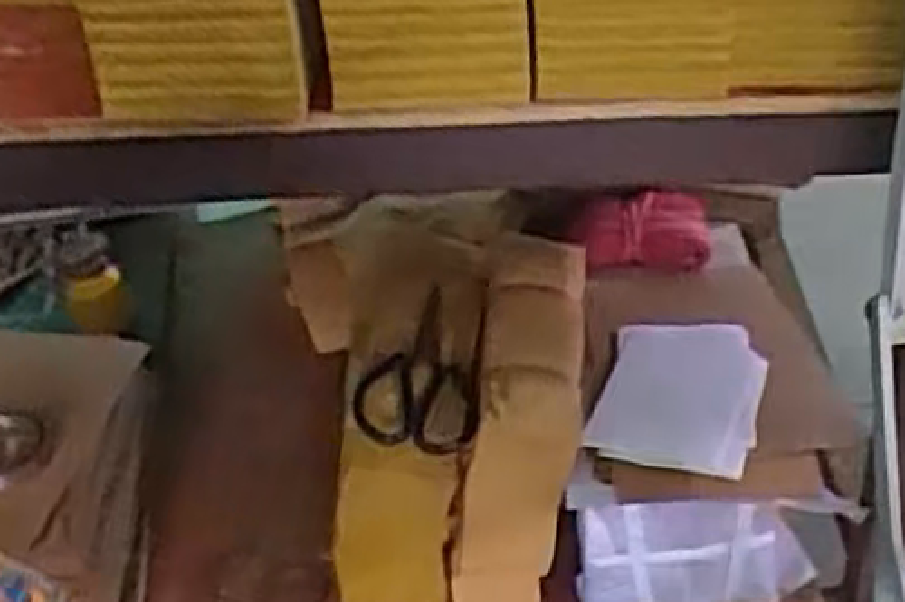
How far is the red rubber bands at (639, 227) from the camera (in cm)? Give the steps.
Opposite edges: (567, 231), (710, 234)
Actual size ≈ 13.6 cm
Apparent size = √((710 - 567)² + (234 - 231)²) = 143 px
Focal length ≈ 1300 px
Depth = focal length · actual size / apparent size = 1300 · 13.6 / 143 = 123.6 cm
